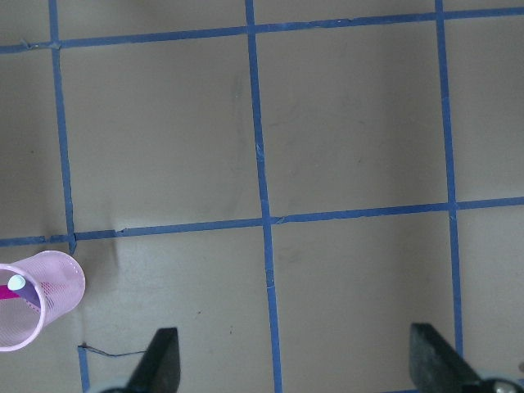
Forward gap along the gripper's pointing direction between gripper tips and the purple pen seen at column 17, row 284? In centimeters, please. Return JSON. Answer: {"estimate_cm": 19.9}
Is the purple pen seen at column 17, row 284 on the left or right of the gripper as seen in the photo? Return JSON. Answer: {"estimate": "left"}
